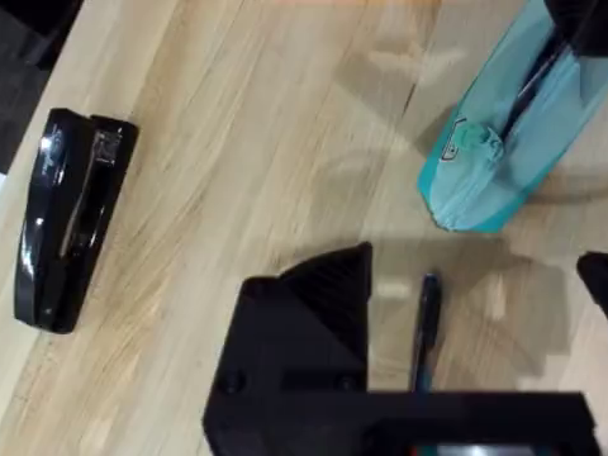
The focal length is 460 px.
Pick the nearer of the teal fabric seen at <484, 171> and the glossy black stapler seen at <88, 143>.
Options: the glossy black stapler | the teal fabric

the teal fabric

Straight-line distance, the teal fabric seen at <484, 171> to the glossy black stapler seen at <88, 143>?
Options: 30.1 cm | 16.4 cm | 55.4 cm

30.1 cm

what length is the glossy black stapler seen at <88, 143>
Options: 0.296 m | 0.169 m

0.169 m

